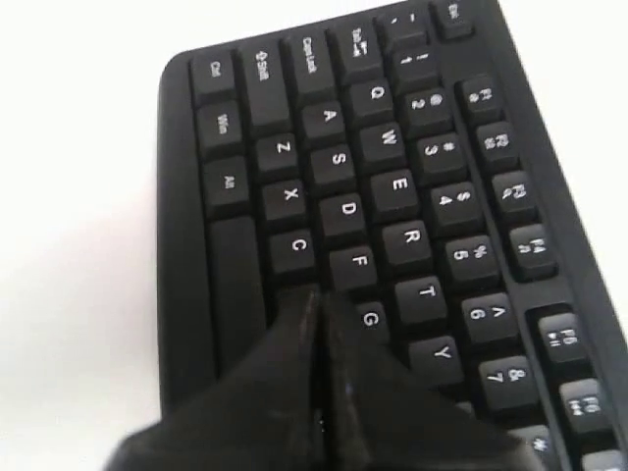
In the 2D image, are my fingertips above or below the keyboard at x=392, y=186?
In the 2D image, the fingertips are below the keyboard at x=392, y=186.
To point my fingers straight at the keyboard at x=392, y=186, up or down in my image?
Up in the wrist-cam view.
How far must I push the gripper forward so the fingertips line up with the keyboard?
About 0.058m along the axis.
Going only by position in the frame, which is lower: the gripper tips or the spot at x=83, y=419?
In the frame, the spot at x=83, y=419 appears lower than the gripper tips.
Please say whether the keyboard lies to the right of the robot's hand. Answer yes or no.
Yes
